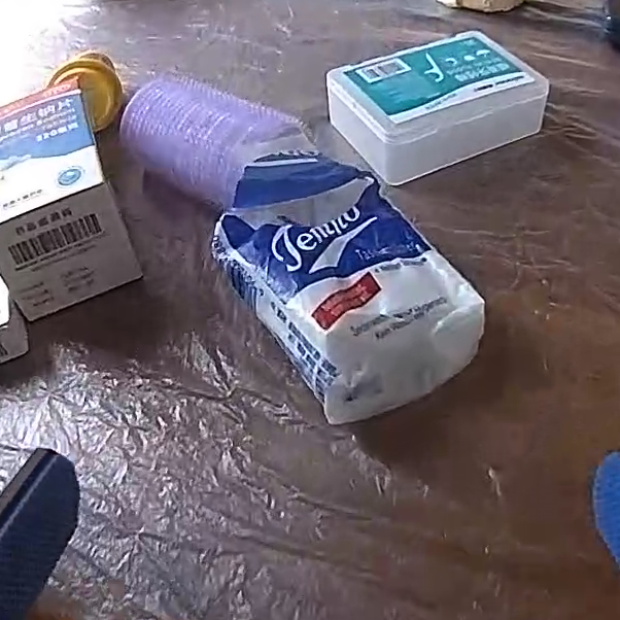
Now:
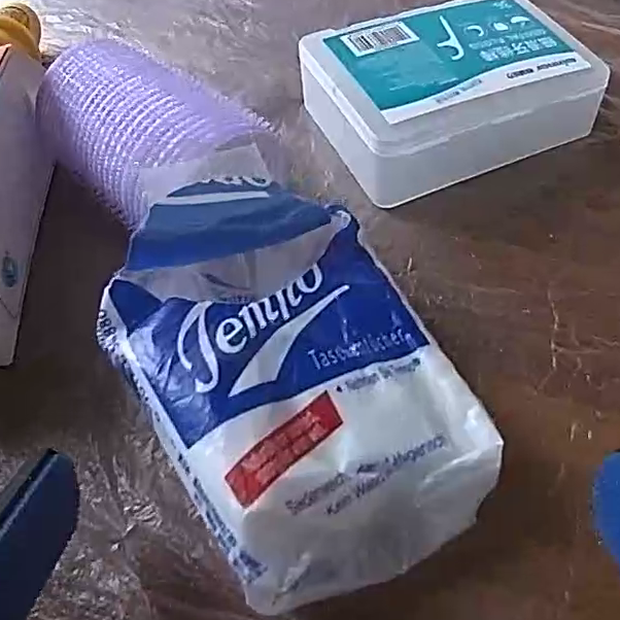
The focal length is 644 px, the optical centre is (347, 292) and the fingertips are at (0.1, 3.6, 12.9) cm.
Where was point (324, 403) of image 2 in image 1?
[368, 279]
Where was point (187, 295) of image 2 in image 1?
[274, 222]
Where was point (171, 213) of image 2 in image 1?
[257, 171]
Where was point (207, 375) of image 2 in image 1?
[294, 262]
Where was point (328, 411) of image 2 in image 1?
[370, 283]
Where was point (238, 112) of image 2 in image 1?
[286, 117]
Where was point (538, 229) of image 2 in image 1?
[502, 194]
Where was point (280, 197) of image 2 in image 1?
[326, 161]
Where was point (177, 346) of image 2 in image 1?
[272, 248]
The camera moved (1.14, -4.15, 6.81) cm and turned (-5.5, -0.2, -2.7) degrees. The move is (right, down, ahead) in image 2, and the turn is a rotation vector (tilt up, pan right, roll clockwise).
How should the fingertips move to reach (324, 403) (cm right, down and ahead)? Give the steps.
In image 1: (368, 279)
Lens distortion: small
Corrected for the turn = (368, 279) rotated by (5.5, 0.2, 2.7) degrees = (372, 218)
Disparity in y = 218 - 403 = -185 px
Pixels from centre = 218 - 292 = -74 px
Depth = (focal length * move down - pixels from centre * move ahead) / disparity = (644 * (-4.15) - (-74) * 6.81) / (-185) = (-2672.6 - (-503.94)) / (-185) = -2168.66 / (-185) = 11.7 cm
Right of the camera = (x - centre x) * depth / focal length = (324 - 347) * 11.7 / 644 = -0.4 cm
Down from the camera = (y - centre y) * depth / focal length = (403 - 292) * 11.7 / 644 = 2.0 cm
Offset = (right, down, depth) - fingertips = (-0.4, 2.0, 11.7) - (0.1, 3.6, 12.9) = (-0.5, -1.6, -1.2) cm
Would closing now pinch that exact spot? no
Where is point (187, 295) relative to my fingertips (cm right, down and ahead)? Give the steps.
In image 1: (274, 222)
Lens distortion: small
Corrected for the turn = (274, 222) rotated by (5.5, 0.2, 2.7) degrees = (280, 155)
Disparity in y = 155 - 295 = -140 px
Pixels from centre = 155 - 292 = -137 px
Depth = (focal length * move down - pixels from centre * move ahead) / disparity = (644 * (-4.15) - (-137) * 6.81) / (-140) = (-2672.6 - (-932.97)) / (-140) = -1739.63 / (-140) = 12.4 cm
Right of the camera = (x - centre x) * depth / focal length = (187 - 347) * 12.4 / 644 = -3.1 cm
Down from the camera = (y - centre y) * depth / focal length = (295 - 292) * 12.4 / 644 = 0.1 cm
Offset = (right, down, depth) - fingertips = (-3.1, 0.1, 12.4) - (0.1, 3.6, 12.9) = (-3.2, -3.5, -0.5) cm
Would closing now pinch that exact spot? no
